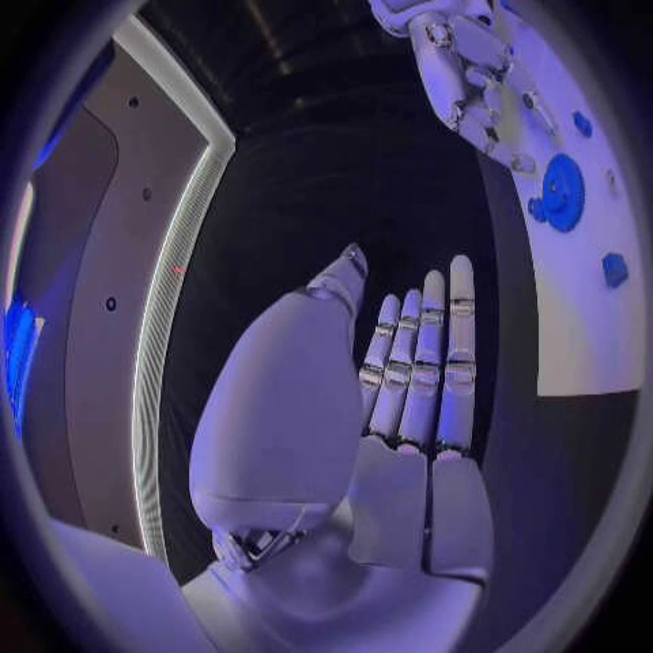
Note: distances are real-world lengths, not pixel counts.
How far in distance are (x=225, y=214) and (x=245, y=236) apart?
34.8 centimetres

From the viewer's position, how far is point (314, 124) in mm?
926

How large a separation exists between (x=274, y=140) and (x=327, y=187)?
2.510ft

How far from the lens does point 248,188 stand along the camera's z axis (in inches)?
38.64

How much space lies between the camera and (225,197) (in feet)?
3.499

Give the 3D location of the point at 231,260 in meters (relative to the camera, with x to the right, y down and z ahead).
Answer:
(-0.507, -0.272, 0.851)

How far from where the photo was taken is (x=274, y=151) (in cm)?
99.9

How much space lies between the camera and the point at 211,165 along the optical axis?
1.073 m

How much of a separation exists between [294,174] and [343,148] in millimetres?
280

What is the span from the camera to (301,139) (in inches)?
36.42

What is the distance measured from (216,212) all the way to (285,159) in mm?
560

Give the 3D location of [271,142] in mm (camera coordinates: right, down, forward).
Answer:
(-431, -1084, 1056)

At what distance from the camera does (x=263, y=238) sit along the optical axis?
0.807m

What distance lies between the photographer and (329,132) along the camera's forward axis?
32.89 inches
